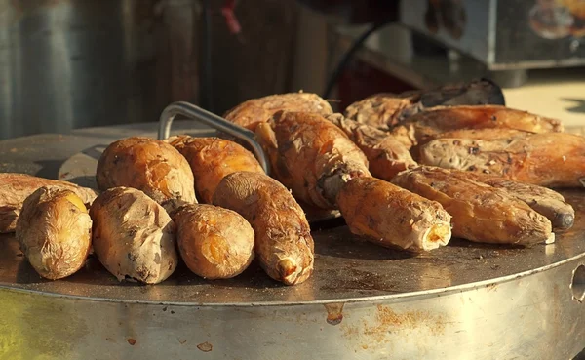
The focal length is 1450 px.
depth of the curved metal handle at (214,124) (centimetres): 138
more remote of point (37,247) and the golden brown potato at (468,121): golden brown potato at (468,121)
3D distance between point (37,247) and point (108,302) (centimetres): 8
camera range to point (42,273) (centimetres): 117
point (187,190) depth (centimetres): 128
